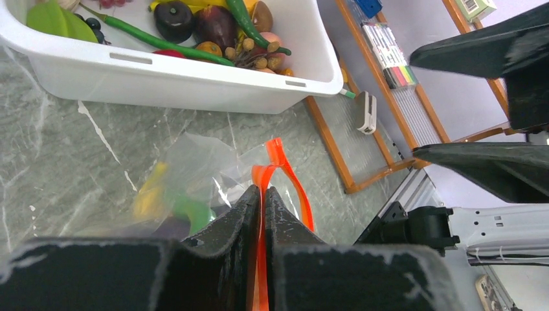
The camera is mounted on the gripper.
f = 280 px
Operator: Report the point-to-point distance between the spot at x=335, y=188 and the spot at x=496, y=275. (Unit: centimeters) Answer in JSON.
Robot: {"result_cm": 63.9}
Operator: Report the point-to-point distance between the spot at x=384, y=47 and the spot at x=382, y=35. (Unit: centimeters) Answer in JSON.
Robot: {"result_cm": 2.7}
Operator: Report the point-to-point distance between the spot at x=428, y=141 and the spot at x=349, y=135. (Unit: centimeters) Answer in JSON.
Robot: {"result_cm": 16.7}
Operator: How far does the camera sit from the spot at x=46, y=157 in centimeters? Answer in JSON.
Robot: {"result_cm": 32.7}
Operator: Report the depth value at the spot at x=384, y=47. (Unit: centimeters) Answer in JSON.
Robot: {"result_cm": 53.4}
Operator: For this image, determine the depth of the spot at x=382, y=35. (Unit: centimeters) Answer in JSON.
Robot: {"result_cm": 54.2}
